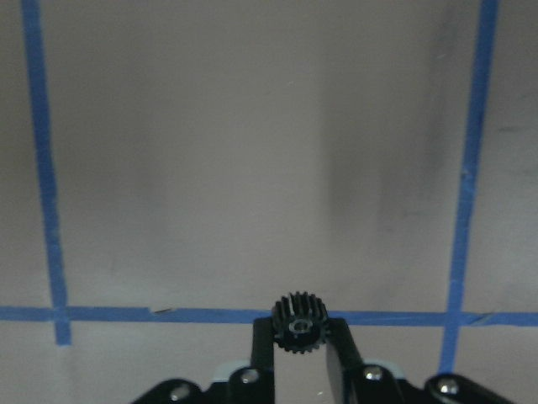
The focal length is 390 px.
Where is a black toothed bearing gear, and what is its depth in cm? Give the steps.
Position in the image: (299, 315)
Endpoints: (297, 292), (303, 352)
Apparent span = √((303 - 297)² + (352 - 292)²) = 60 px
Actual span ≈ 2.2 cm
Depth = focal length · actual span / apparent span = 390 · 2.2 / 60 = 14.3 cm
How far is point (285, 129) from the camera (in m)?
0.221
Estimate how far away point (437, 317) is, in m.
0.249
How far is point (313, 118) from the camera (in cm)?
22.0
